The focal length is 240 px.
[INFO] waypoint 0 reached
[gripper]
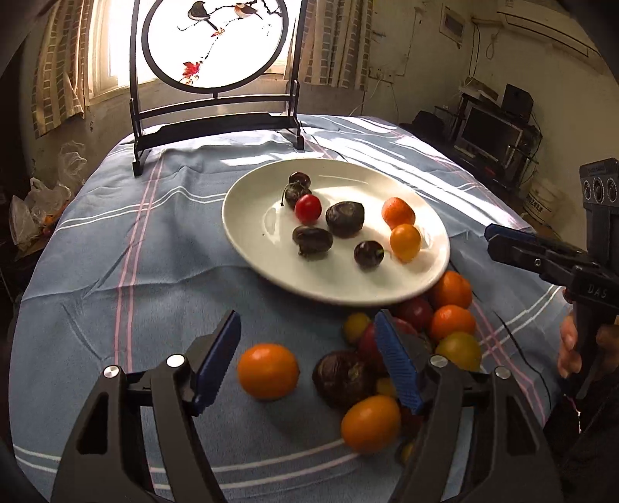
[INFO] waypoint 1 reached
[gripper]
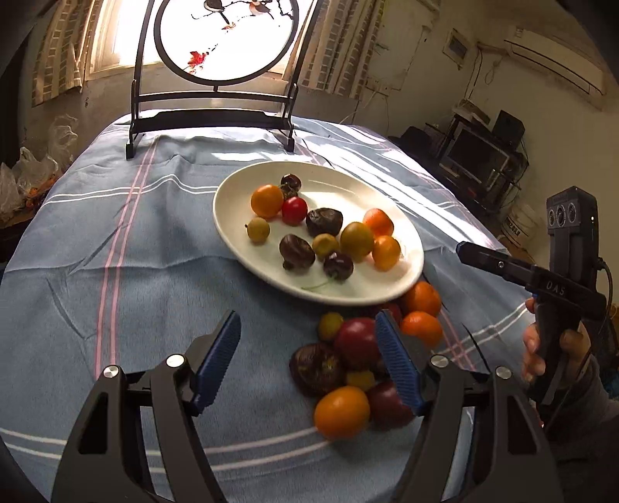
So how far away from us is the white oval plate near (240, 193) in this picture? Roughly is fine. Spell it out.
Twenty-eight centimetres.
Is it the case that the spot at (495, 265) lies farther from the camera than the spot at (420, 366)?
Yes.
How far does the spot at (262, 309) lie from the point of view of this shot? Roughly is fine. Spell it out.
Twenty centimetres.
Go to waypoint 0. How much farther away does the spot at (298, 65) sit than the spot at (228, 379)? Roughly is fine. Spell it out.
Twenty-five centimetres.
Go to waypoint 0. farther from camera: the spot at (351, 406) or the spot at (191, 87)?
The spot at (191, 87).
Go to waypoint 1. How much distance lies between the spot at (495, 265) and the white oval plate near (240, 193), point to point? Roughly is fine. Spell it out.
Twenty-nine centimetres.
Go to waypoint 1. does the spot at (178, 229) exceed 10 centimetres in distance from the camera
Yes.
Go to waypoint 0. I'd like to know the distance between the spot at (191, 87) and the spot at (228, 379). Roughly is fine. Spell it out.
Forty-nine centimetres.
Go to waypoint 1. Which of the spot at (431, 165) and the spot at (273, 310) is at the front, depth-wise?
The spot at (273, 310).
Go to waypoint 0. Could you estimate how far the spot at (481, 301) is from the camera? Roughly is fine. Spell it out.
Twenty-two centimetres.
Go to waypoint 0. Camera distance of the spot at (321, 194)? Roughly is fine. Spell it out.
Thirty-two centimetres.
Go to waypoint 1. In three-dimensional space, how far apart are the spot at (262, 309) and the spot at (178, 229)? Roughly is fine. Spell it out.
Twelve centimetres.
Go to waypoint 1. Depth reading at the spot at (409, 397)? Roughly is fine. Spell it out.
Seven centimetres.
